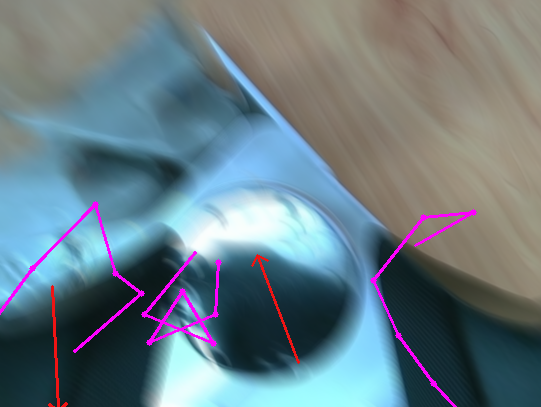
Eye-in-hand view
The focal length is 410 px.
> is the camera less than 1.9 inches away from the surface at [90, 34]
No.
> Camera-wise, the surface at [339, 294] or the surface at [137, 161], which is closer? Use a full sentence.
In this photo, of the surface at [339, 294] and the surface at [137, 161], the one closer to the camera is the surface at [339, 294].
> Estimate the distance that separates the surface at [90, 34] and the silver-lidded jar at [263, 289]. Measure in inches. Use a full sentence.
The distance from the surface at [90, 34] to the silver-lidded jar at [263, 289] is 3.1 inches.
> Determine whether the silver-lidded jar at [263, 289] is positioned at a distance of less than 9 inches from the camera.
Yes.
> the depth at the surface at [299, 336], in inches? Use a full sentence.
From the lens, the surface at [299, 336] is about 4.6 inches away.
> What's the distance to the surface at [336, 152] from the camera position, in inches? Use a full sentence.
Relative to the camera, the surface at [336, 152] sits at a depth of 10.6 inches.
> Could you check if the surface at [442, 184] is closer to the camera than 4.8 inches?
No.
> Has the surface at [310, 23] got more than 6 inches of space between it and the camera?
Yes.
